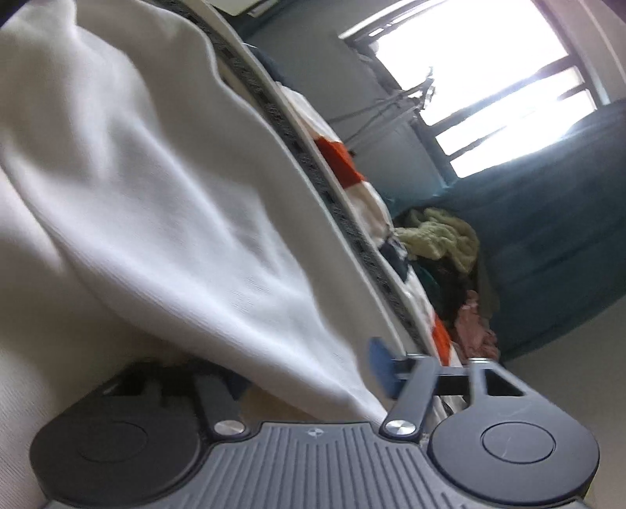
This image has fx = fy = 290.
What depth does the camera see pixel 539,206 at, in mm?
Approximately 1291 millimeters.
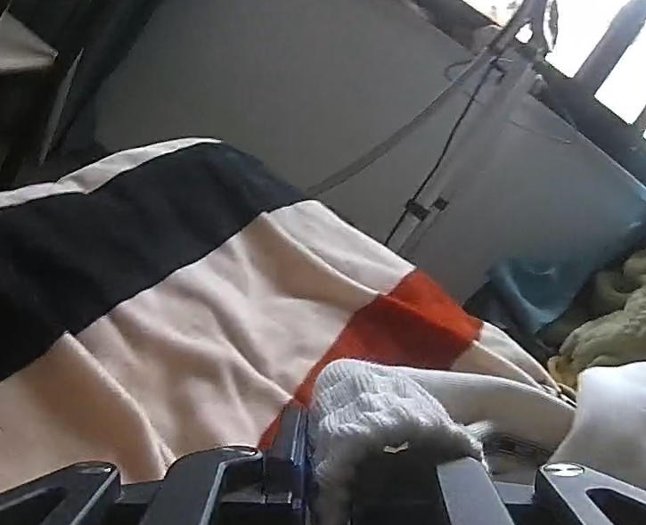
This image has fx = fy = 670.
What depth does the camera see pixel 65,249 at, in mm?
Approximately 340 millimeters.
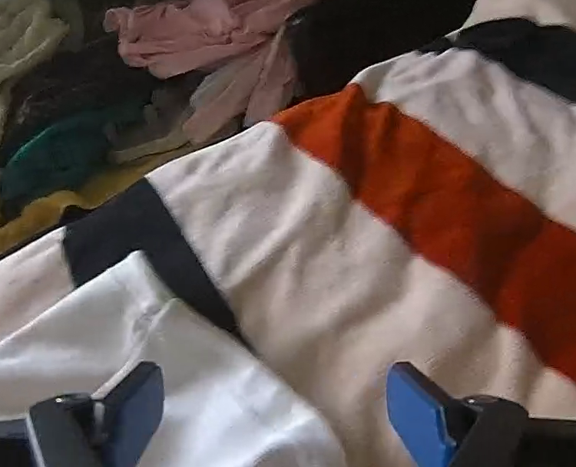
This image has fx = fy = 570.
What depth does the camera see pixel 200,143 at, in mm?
Approximately 1022 millimeters.
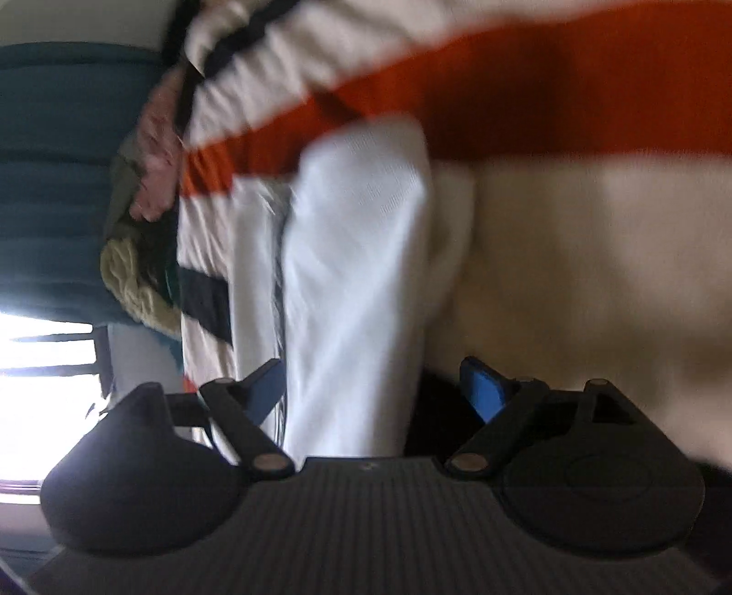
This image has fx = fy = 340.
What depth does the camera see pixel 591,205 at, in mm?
Approximately 121 millimeters.
